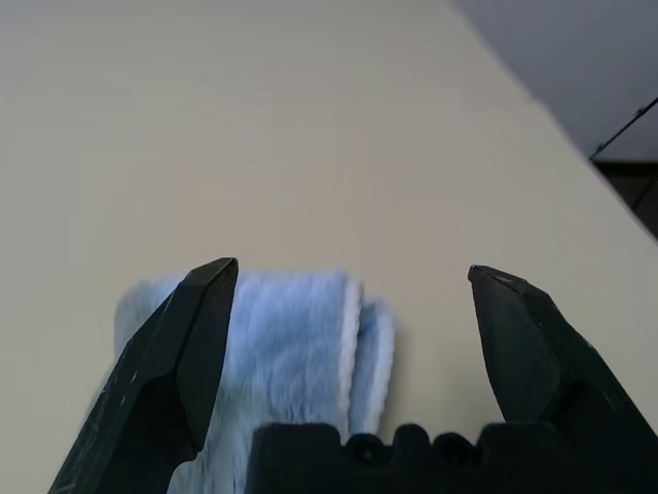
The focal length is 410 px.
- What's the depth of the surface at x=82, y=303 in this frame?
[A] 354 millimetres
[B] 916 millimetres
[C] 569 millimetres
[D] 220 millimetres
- D
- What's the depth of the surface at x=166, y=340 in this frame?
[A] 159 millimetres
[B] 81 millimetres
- B
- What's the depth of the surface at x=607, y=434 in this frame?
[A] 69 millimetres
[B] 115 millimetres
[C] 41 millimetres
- A
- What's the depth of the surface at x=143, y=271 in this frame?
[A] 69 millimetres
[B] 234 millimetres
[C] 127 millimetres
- B
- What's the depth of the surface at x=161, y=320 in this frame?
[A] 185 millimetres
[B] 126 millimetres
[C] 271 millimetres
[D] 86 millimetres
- D
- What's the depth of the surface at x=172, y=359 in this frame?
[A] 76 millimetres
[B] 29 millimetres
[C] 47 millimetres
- A
